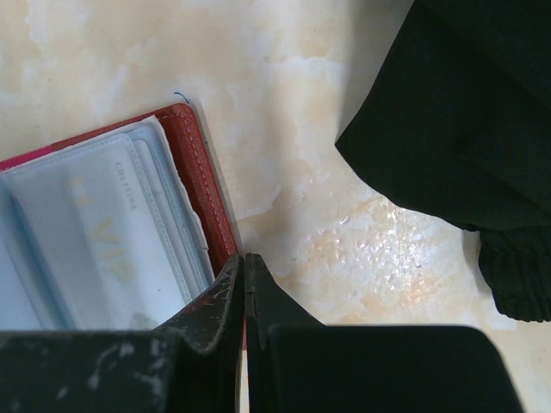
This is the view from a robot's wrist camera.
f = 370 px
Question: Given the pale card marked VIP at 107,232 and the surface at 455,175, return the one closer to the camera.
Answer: The surface at 455,175.

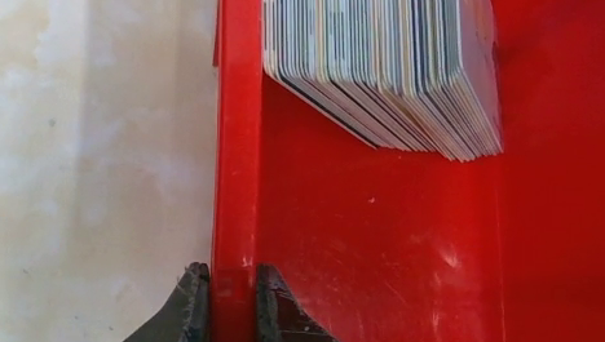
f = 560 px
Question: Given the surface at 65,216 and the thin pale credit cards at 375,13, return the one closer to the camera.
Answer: The thin pale credit cards at 375,13.

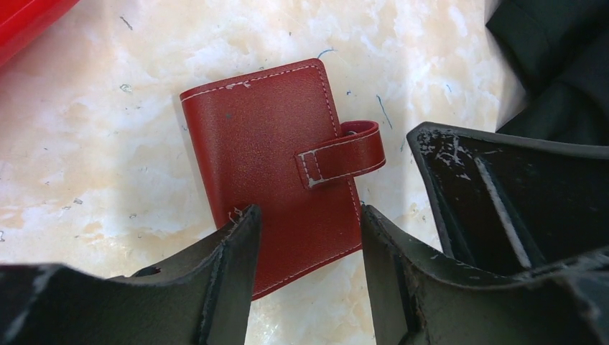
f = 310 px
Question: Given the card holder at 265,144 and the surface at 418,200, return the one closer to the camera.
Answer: The card holder at 265,144.

